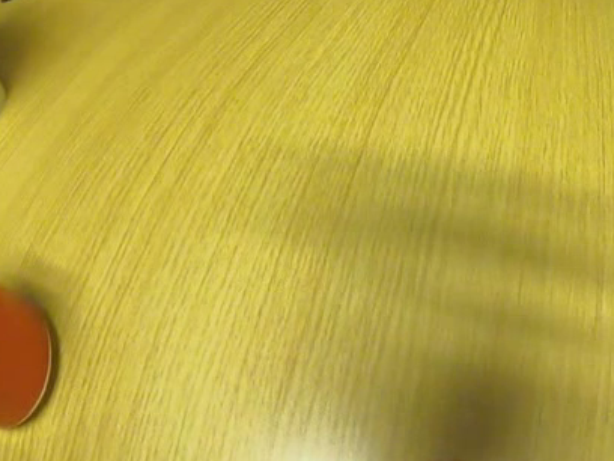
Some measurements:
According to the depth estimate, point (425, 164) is 0.200 meters from the camera.
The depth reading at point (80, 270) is 0.196 meters.
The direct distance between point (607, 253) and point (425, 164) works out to 0.087 meters.
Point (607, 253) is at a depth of 0.164 meters.
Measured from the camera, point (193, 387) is 0.159 meters away.
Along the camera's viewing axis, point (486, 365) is 0.149 meters out.
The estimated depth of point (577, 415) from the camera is 0.133 meters.
